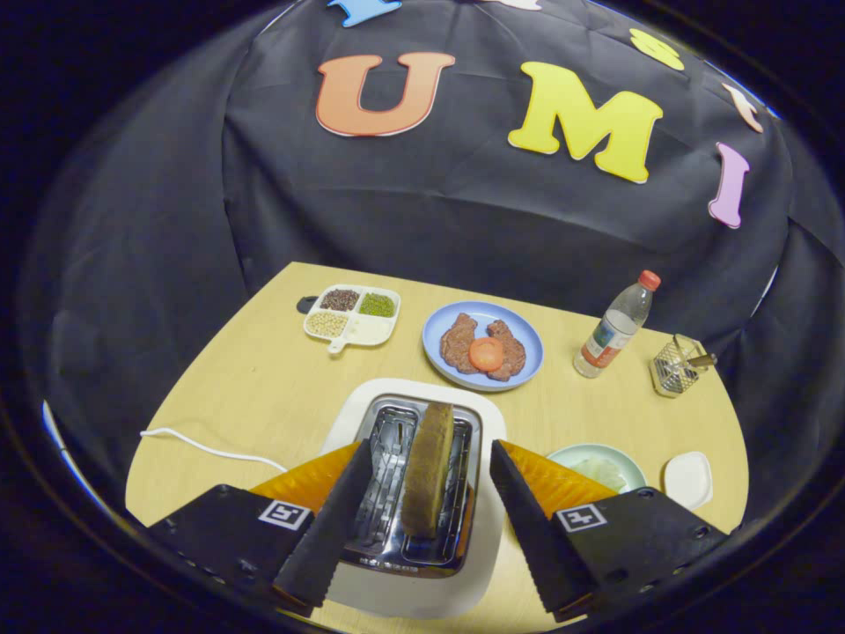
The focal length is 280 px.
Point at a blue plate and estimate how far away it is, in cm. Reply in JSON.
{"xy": [484, 311], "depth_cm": 51.9}
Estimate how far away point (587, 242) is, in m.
0.597
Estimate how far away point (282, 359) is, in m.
0.382
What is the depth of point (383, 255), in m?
0.659
